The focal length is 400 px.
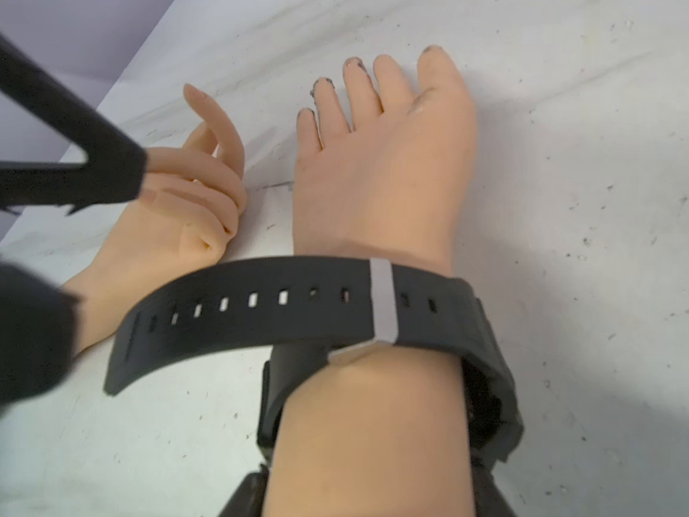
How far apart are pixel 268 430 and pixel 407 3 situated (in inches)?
11.21

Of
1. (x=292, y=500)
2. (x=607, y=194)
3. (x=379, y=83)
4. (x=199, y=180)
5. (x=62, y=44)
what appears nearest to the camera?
(x=292, y=500)

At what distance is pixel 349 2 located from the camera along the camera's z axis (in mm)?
322

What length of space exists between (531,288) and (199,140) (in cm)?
21.7

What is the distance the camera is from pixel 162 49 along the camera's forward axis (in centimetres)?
48.5

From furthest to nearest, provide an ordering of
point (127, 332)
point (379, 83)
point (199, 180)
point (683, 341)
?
1. point (199, 180)
2. point (379, 83)
3. point (683, 341)
4. point (127, 332)

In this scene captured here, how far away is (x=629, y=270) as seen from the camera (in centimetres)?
14.5

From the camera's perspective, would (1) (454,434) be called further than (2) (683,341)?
No

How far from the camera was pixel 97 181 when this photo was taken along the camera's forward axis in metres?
0.117

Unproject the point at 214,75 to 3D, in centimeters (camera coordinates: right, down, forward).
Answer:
(-12.1, -15.9, 38.4)

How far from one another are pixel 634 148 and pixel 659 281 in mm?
56

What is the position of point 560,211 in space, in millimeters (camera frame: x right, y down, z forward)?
(92, -19, 168)

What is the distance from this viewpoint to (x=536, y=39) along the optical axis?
8.40 inches

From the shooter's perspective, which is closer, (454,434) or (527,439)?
(454,434)

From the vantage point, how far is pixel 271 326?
0.084m

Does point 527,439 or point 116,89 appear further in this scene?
point 116,89

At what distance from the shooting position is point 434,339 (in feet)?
0.278

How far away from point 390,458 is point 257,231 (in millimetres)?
204

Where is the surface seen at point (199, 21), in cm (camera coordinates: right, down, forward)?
(-16.2, -24.9, 46.5)

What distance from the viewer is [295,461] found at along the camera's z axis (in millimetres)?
76

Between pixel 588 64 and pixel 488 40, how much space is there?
0.061 metres

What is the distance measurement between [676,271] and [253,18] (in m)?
0.395

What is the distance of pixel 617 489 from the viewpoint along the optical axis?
12.2cm
